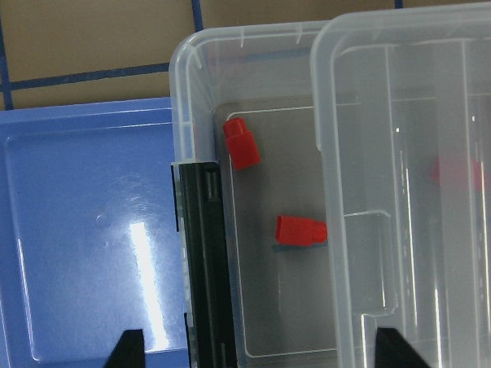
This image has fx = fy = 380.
What vertical correction in the tool frame aligns the tool tip with the blue tray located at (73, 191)? Roughly is fine.

Up: 3 cm

Q: lateral offset of the blue tray from the end effector's fingertips. Roughly is fine.

Left: 21 cm

Approach-axis distance from fingertips to the blue tray, please. Roughly is fine.

Approximately 30 cm

